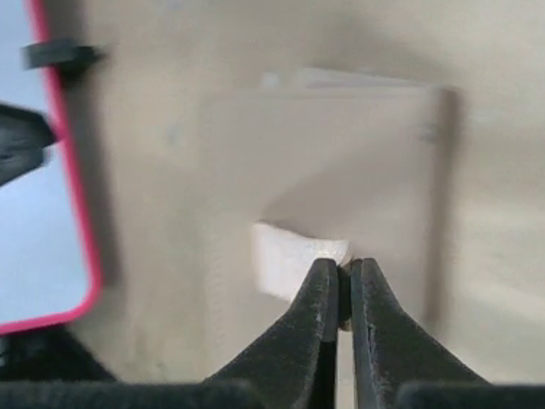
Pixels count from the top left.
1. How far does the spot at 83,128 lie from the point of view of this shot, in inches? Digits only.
16.7
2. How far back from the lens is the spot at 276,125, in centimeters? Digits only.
28.5
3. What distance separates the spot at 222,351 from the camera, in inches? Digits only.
13.4
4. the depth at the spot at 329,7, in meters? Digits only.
0.254
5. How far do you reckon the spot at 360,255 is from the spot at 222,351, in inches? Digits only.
4.7
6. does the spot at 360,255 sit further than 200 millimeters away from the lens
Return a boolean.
true
